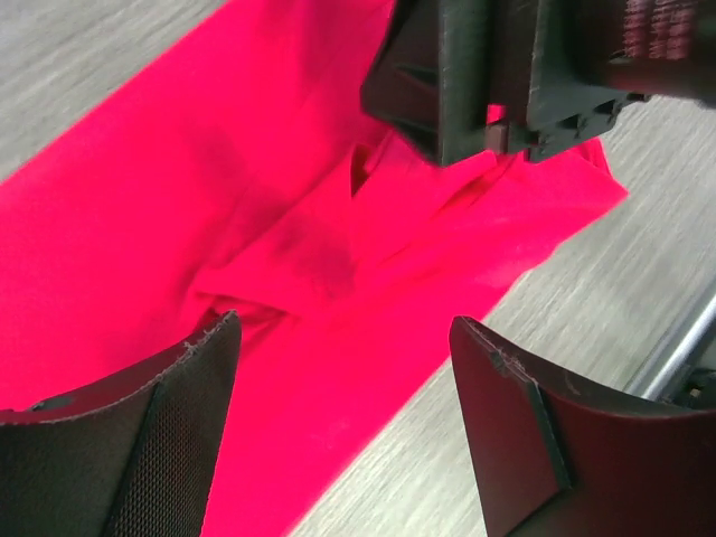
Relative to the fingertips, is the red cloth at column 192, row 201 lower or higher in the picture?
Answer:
The red cloth at column 192, row 201 is higher in the picture.
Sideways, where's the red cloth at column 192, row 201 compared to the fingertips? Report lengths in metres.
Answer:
Roughly 0.076 m to the left.
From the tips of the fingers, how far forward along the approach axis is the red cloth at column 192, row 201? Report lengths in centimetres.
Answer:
That'd be 8.0 cm.
